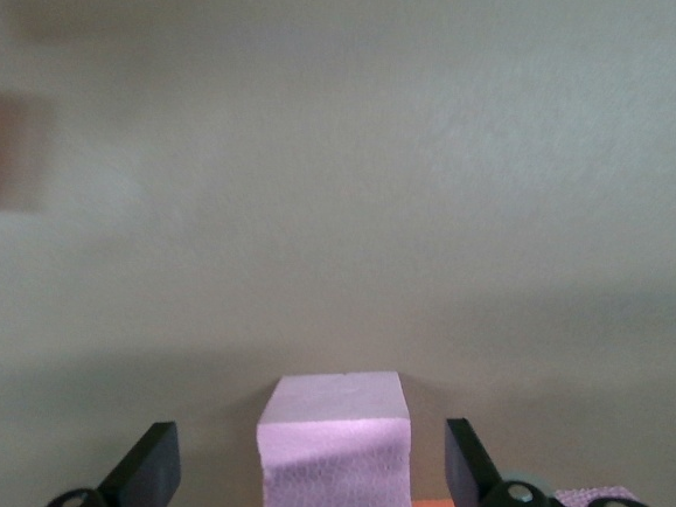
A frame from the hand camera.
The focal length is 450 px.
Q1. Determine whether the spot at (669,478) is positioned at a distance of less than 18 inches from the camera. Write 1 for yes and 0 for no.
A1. 1

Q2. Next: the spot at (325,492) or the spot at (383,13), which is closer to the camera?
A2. the spot at (325,492)

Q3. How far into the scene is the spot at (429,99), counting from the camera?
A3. approx. 9.0 inches

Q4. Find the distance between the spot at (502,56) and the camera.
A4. approx. 8.9 inches

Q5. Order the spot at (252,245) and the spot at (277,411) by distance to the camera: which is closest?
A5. the spot at (277,411)

